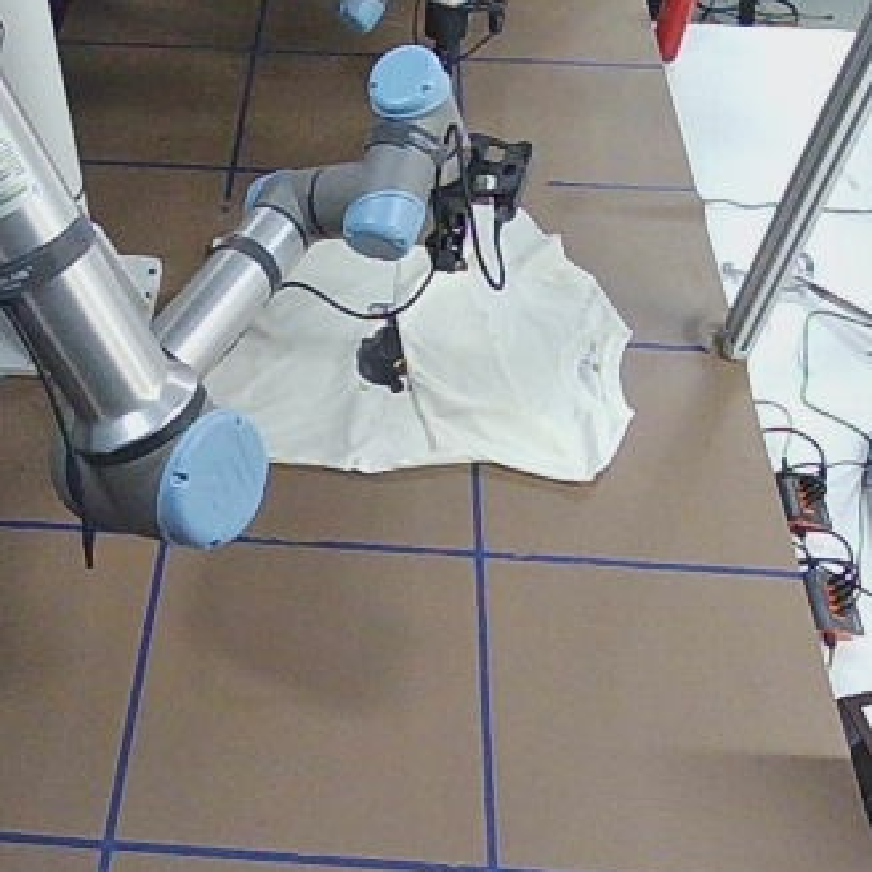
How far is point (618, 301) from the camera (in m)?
1.513
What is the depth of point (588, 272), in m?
1.548
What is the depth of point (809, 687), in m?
1.131
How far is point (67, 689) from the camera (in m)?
1.123
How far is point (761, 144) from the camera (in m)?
1.948
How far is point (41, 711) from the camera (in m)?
1.109
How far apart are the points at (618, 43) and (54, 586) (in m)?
1.615
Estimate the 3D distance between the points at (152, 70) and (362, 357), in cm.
88.3
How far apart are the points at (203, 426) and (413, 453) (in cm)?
60.0
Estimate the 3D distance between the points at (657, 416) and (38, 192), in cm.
99.3
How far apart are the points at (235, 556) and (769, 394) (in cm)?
91.6
